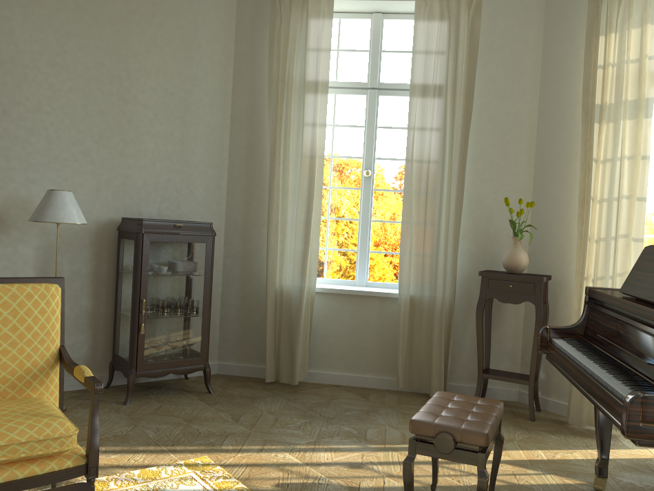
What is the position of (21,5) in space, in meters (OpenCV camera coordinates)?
(-2.22, -1.74, 4.47)

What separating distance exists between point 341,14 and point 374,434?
3.75m

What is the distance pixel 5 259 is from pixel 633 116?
15.3ft

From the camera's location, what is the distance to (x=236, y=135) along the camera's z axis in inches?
218

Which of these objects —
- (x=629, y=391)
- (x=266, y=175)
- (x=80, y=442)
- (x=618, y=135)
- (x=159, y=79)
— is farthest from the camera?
(x=266, y=175)

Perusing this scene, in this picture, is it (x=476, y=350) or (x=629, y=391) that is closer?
(x=629, y=391)

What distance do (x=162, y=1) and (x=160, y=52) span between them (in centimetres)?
43

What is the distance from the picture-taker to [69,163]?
473 cm

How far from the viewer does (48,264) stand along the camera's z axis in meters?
4.69

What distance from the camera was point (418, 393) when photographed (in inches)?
209

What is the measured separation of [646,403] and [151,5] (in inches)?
183

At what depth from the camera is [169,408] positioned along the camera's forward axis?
4536 millimetres

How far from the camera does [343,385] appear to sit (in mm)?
5423

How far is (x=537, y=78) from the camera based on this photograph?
515 centimetres

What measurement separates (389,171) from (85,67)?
271cm

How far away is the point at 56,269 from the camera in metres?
4.30

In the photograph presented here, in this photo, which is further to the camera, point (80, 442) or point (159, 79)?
point (159, 79)

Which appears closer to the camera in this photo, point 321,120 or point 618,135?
point 618,135

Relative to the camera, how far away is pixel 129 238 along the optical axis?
184 inches

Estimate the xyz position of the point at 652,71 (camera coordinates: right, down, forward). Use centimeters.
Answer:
(228, -121, 423)

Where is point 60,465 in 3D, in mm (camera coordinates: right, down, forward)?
(-1073, 886, 2481)

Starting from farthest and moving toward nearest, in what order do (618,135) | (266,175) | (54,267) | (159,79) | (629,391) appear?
(266,175)
(159,79)
(54,267)
(618,135)
(629,391)

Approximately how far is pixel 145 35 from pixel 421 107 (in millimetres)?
2358
